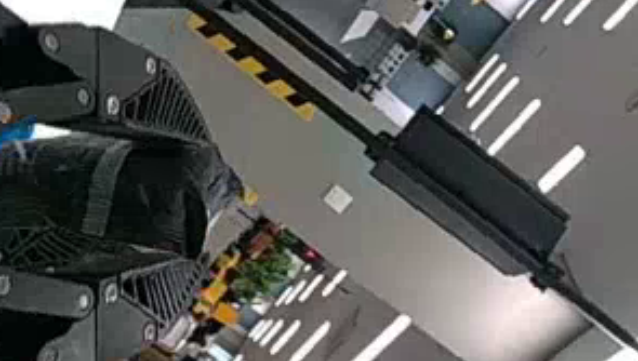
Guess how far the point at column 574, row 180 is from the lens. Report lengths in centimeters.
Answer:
353.5
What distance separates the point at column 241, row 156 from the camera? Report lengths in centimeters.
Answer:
247.8
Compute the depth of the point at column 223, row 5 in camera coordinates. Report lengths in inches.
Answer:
97.1
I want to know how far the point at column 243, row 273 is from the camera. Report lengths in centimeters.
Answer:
906.1
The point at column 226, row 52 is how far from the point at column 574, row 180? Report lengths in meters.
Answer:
2.811
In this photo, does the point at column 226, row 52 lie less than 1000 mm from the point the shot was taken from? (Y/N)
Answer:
N
